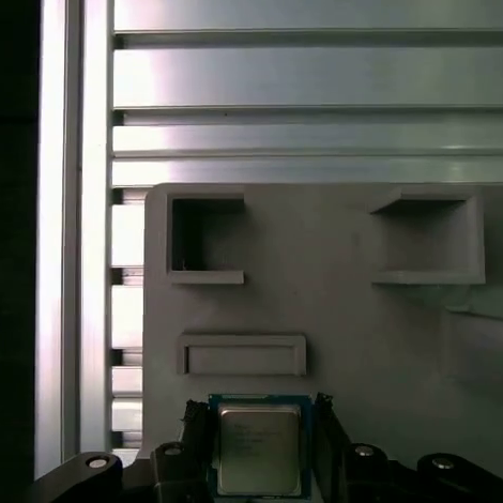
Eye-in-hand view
In the real world, the longest dimension of the grey holder block at x=206, y=353 is about 2.3 in.
The grey holder block at x=206, y=353 measures 0.7 in across.
Looking through the camera, the grey holder block at x=206, y=353 is about 7.6 in away.
